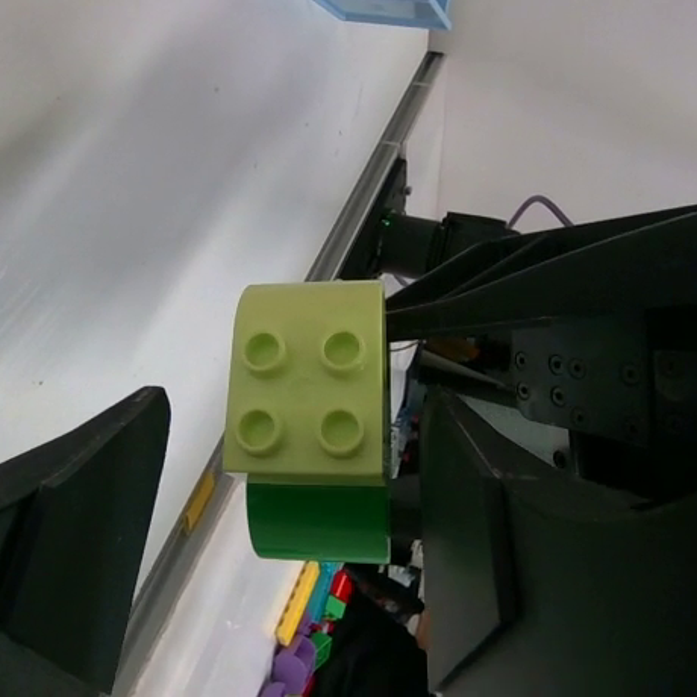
Reading the image line by line, starting at the top like a page of text, which of the pale yellow-green lego at [311, 388] or the dark green lego at [320, 520] comes earlier?
the pale yellow-green lego
Sliding a ruler held flat across the picture from its bottom edge upward, which of the dark green lego at [320, 520] or the pale yellow-green lego at [311, 388] does the ruler reach first?
the dark green lego
